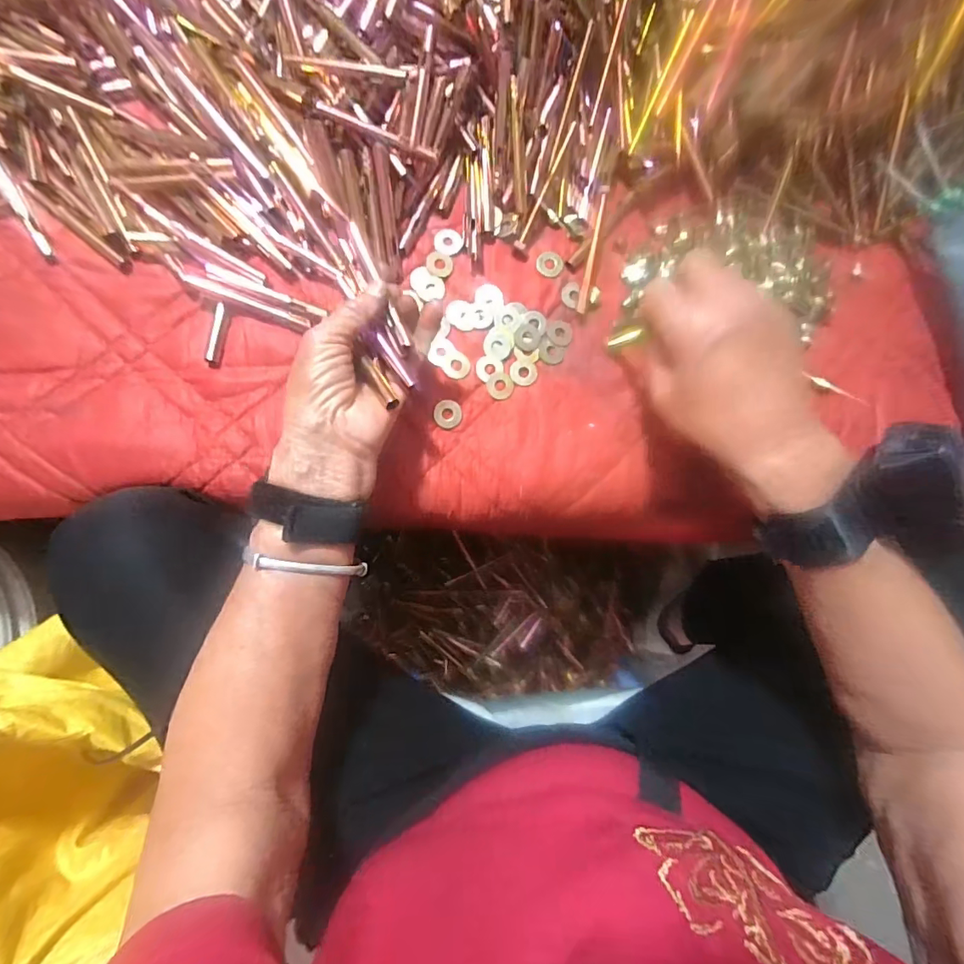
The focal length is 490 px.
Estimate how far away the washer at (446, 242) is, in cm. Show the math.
Endpoints: (433, 242), (464, 242)
Actual span ≈ 2.5 cm
Span in the image = 464 - 433 = 31 px
Distance = focal length × actual span / span in the image = 490 × 2.5 / 31 = 39.5 cm
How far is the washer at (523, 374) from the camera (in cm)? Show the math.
Endpoints: (508, 372), (537, 372)
Actual span ≈ 2.3 cm
Span in the image = 537 - 508 = 29 px
Distance = focal length × actual span / span in the image = 490 × 2.3 / 29 = 38.9 cm
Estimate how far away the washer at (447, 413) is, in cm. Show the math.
Endpoints: (448, 399), (448, 430)
Actual span ≈ 2.4 cm
Span in the image = 430 - 399 = 31 px
Distance = focal length × actual span / span in the image = 490 × 2.4 / 31 = 37.9 cm
